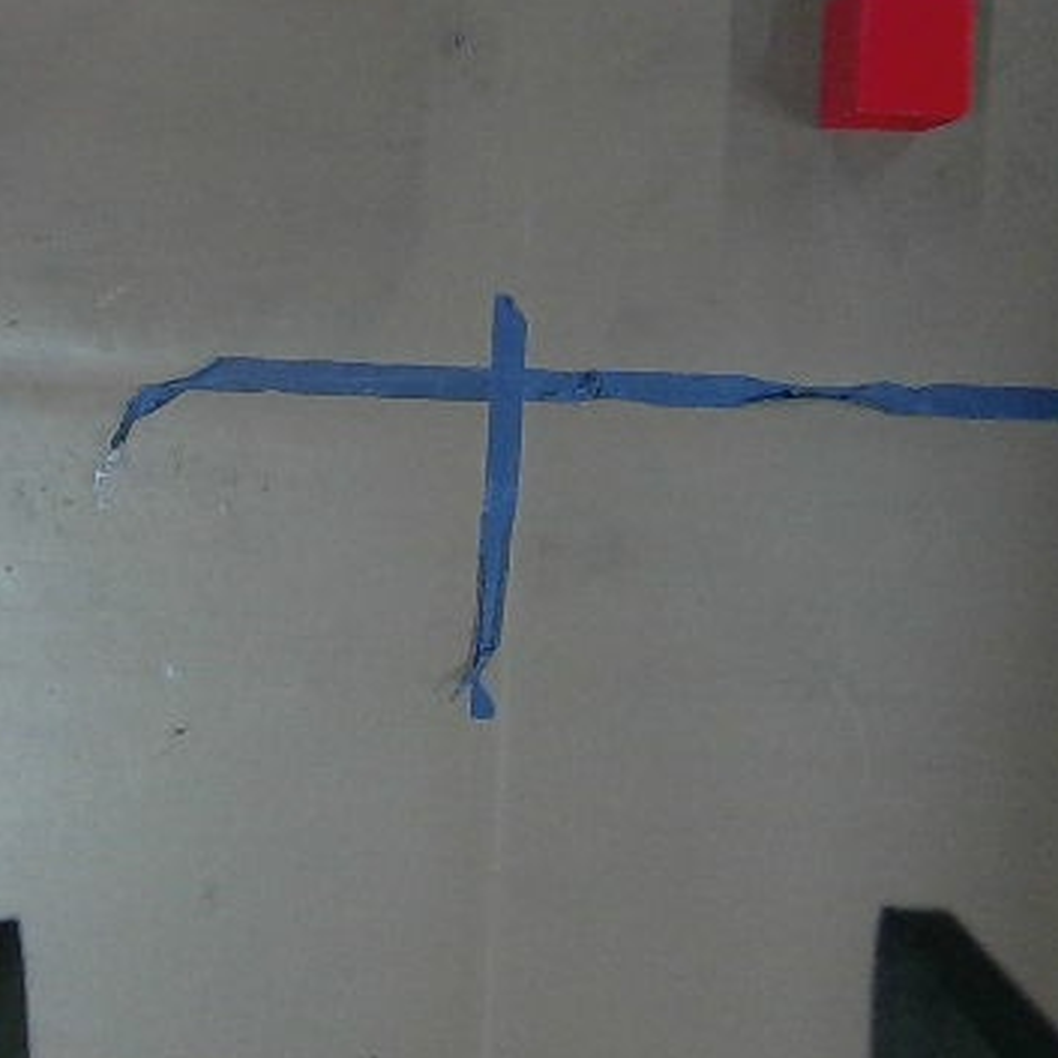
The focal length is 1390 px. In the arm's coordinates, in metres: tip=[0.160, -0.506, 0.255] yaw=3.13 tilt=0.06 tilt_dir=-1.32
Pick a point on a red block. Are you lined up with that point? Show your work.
Red block: at (903, 22)
Where the gripper would land: (396, 603)
Gap right in the image ≈ 0.137 m
Gap up in the image ≈ 0.162 m
Image right, in the arm's axes = (cos(yaw), sin(yaw)) = (cos(3.13), sin(3.13)) = (-1.000, 0.012)
Image up, in the arm's axes = (-sin(yaw), cos(yaw)) = (-0.012, -1.000)
Move = gap right * image right + gap up * image up = 0.137 * (-1.000, 0.012) + 0.162 * (-0.012, -1.000) = (-0.139, -0.160) m
Target = tip + move = (0.160, -0.506) + (-0.139, -0.160) = (0.021, -0.666) m
Length of the move = sqrt((-0.139)^2 + (-0.160)^2) = 0.212 m
Lined up (within 0.02 m)? 0.212 >= 0.02, so no
